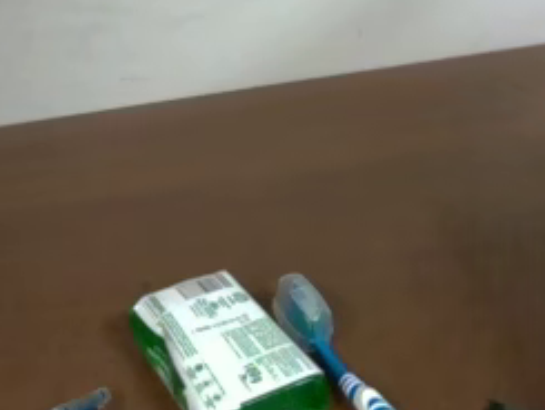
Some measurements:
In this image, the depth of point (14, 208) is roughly 0.486 m.
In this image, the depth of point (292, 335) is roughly 0.354 m.
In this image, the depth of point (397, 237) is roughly 0.427 m.
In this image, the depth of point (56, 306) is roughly 0.392 m.
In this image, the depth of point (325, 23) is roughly 0.606 m.
